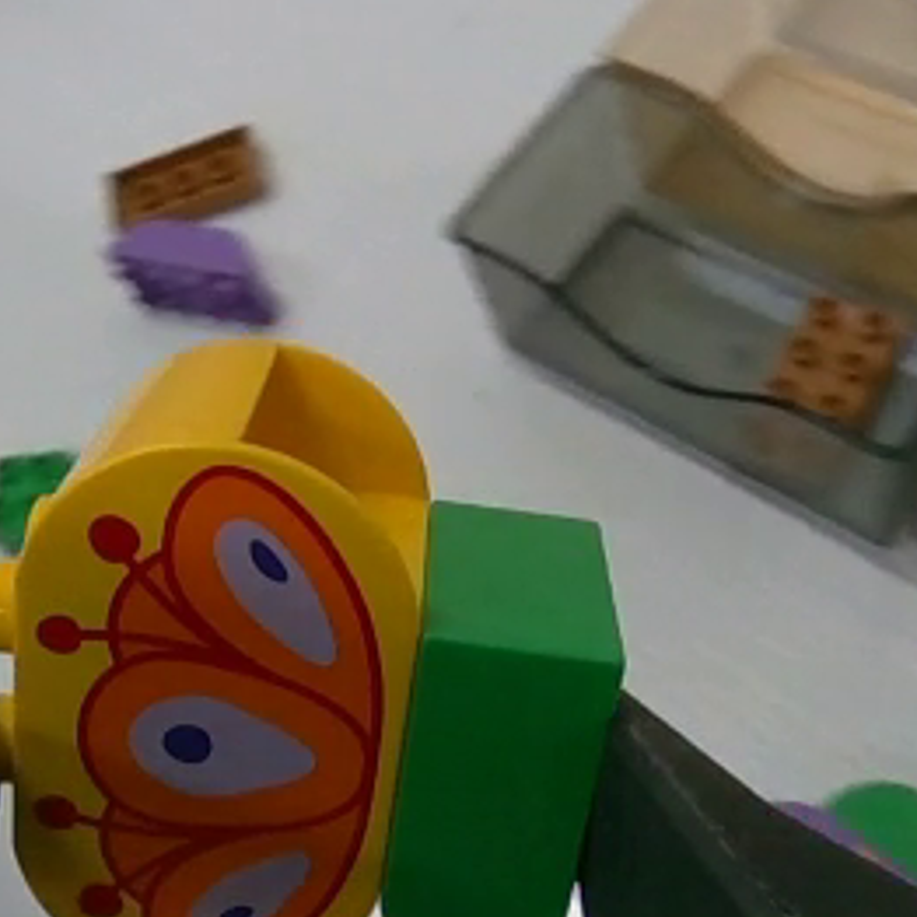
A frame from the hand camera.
- Left or right: which way does the green brick at 519,670 travel to reach the small curved purple plastic brick at 183,267 in this shot?
= left
- I'm curious, is the small curved purple plastic brick at 183,267 narrower than 1 centimeter? Return a boolean.
= false
- Which lateral direction should the orange-brown plastic brick at 215,173 be displaced in so that it is horizontally centred in the frame, the camera remaining stationary?
= right
- Looking at the frame, which way is the small curved purple plastic brick at 183,267 from the green brick at 519,670, up or down?
= up
- Answer down or up: on screen, which way is the orange-brown plastic brick at 215,173 from the green brick at 519,670?
= up
- Relative to where the green brick at 519,670 is, is the small curved purple plastic brick at 183,267 closer to the lens or farther from it?
= farther
